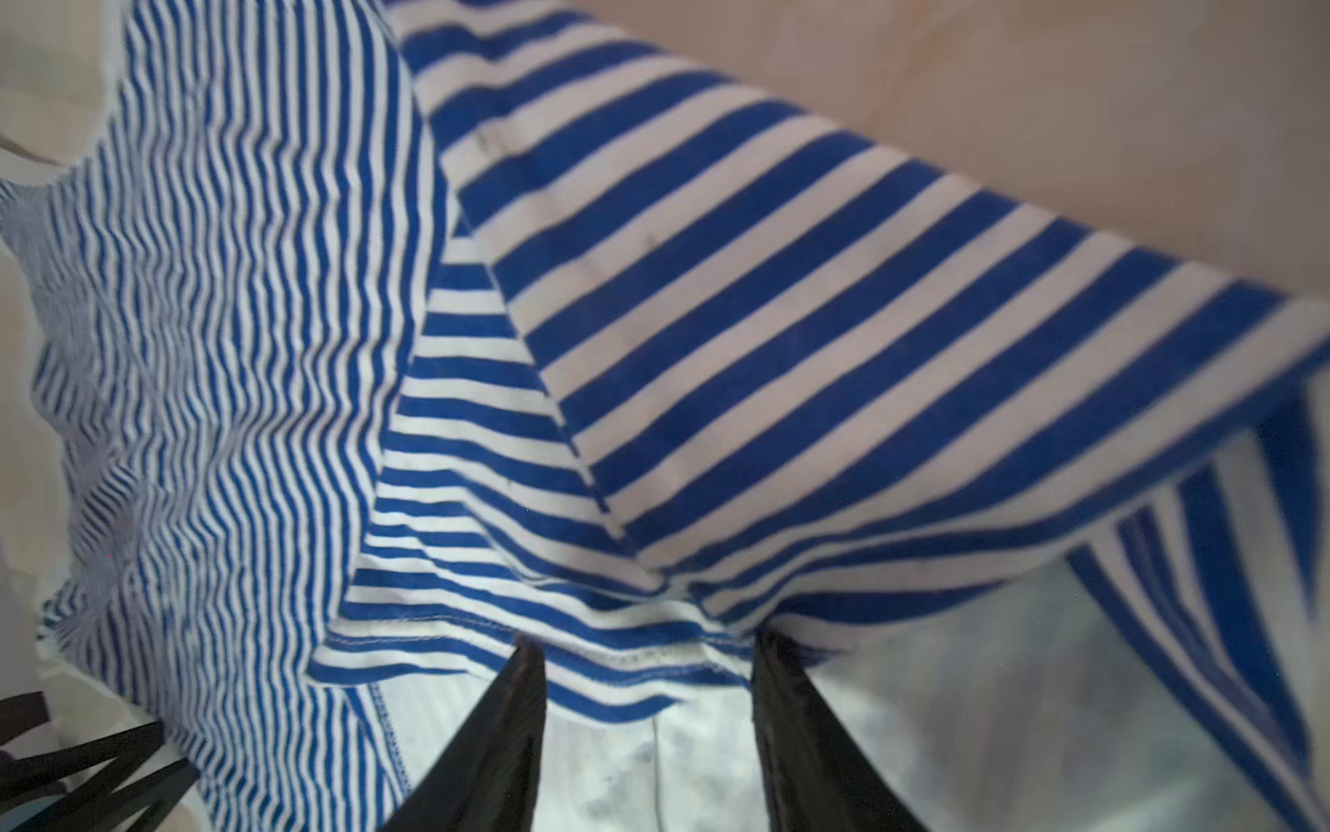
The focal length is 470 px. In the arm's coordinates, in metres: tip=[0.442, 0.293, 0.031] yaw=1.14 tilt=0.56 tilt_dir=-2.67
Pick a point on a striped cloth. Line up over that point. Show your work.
Striped cloth: at (787, 388)
Spot straight below the gripper: (681, 630)
Gap right in the image ≈ 0.022 m
Gap up in the image ≈ 0.053 m
Image right, in the arm's axes = (cos(yaw), sin(yaw)) = (cos(1.14), sin(1.14)) = (0.418, 0.909)
Image up, in the arm's axes = (-sin(yaw), cos(yaw)) = (-0.909, 0.418)
Move = gap right * image right + gap up * image up = 0.022 * (0.418, 0.909) + 0.053 * (-0.909, 0.418) = (-0.039, 0.042) m
Target = tip + move = (0.442, 0.293) + (-0.039, 0.042) = (0.403, 0.335) m
Length of the move = sqrt((-0.039)^2 + 0.042^2) = 0.057 m
Lined up before the move (within 0.02 m)? 0.057 >= 0.02, so no
